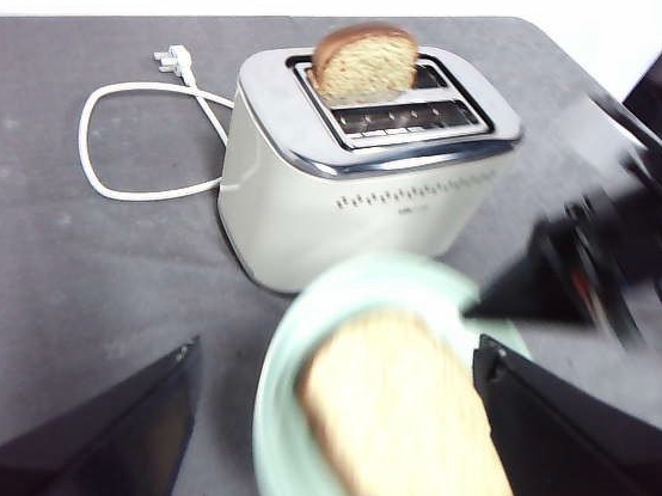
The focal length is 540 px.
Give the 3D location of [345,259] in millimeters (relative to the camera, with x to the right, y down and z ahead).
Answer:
(14, 11, 499)

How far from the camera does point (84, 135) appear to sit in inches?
22.47

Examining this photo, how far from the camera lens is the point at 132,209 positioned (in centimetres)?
54.3

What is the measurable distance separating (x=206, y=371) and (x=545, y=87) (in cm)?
77.9

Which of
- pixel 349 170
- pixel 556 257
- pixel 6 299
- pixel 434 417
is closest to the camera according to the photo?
pixel 434 417

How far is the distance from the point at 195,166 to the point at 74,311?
21.1cm

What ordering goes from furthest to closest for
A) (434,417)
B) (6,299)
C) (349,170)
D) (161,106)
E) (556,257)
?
(161,106)
(6,299)
(349,170)
(556,257)
(434,417)

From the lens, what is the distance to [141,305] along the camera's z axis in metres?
0.48

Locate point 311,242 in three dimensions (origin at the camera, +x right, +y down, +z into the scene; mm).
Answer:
(-17, -5, 456)

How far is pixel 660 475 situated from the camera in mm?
69

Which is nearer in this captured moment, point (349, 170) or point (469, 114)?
point (349, 170)

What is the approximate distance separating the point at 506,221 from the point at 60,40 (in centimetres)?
59.7

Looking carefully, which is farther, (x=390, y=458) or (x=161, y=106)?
(x=161, y=106)

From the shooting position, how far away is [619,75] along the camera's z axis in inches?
58.43

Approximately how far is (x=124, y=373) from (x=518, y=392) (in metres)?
0.40

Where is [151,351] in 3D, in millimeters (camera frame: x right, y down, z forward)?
(-150, 87, 458)

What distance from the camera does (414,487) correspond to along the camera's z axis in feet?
0.94

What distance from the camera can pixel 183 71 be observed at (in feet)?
2.19

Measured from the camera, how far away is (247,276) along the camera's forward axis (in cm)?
53.0

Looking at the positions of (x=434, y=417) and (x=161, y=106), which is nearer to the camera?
(x=434, y=417)

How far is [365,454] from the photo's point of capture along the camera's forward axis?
29.1cm

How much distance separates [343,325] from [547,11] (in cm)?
106.3

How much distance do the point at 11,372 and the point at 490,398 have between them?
41.3cm
